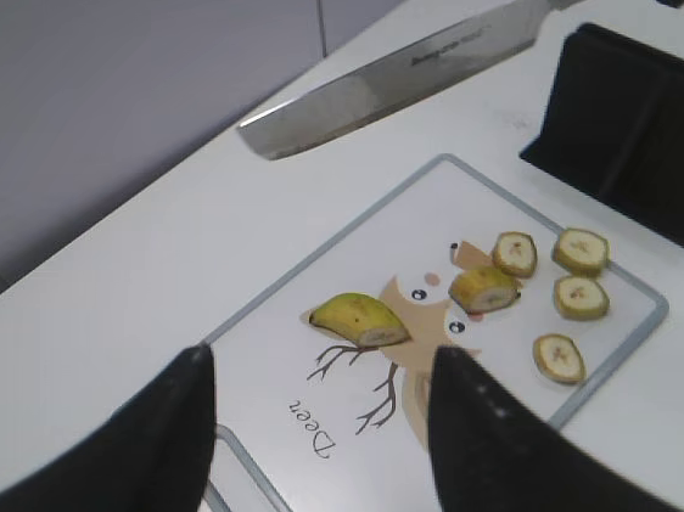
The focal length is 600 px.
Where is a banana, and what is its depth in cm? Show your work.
Position in the image: (357, 316)
Edge pixels: (325, 302), (404, 341)
Span in the image = sqrt((404 - 325)^2 + (341 - 302)^2) = 88 px
True span: about 6.6 cm
Distance = focal length * true span / span in the image = 600 * 6.6 / 88 = 45.0 cm
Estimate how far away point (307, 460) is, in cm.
41.9
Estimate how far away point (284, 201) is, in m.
0.558
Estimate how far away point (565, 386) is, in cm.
41.9
